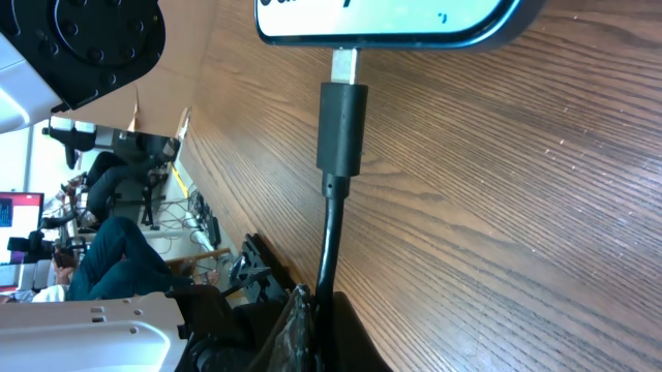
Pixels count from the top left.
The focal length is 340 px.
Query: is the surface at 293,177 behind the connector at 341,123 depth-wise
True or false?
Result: true
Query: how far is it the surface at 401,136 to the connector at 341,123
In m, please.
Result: Somewhere around 0.266 m.
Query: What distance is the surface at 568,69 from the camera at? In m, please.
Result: Estimated at 0.237 m.
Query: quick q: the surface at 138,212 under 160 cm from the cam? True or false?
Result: false
